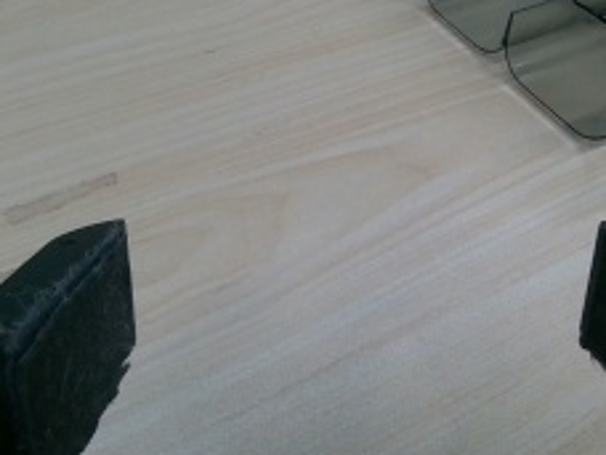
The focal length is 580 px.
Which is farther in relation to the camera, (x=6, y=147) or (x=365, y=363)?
(x=6, y=147)

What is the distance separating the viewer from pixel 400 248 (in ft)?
0.618

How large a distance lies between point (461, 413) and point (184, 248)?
99 millimetres

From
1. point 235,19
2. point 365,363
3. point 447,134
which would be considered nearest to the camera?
point 365,363

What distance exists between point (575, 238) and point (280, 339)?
0.337 ft

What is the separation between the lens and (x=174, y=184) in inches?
8.20

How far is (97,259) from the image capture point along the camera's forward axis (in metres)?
0.086

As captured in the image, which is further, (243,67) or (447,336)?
(243,67)

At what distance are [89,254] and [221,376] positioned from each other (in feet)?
0.287

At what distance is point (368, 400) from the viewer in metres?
0.158

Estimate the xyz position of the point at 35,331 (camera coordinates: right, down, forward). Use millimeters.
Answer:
(-32, 12, 69)

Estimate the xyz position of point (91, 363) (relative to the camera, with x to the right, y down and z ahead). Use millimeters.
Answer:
(-31, 20, 85)

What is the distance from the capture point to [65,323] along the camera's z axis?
0.249ft

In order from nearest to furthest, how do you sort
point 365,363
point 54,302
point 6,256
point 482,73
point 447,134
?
point 54,302 < point 365,363 < point 6,256 < point 447,134 < point 482,73

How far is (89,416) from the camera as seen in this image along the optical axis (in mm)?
84

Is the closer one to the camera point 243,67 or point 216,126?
point 216,126

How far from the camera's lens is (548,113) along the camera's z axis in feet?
0.744

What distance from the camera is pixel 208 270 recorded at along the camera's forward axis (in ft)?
0.609

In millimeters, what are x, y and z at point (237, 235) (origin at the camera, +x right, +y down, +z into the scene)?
(-22, 3, 194)

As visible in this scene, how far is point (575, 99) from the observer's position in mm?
214

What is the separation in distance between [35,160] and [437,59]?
6.66 inches

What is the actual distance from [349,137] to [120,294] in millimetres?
143
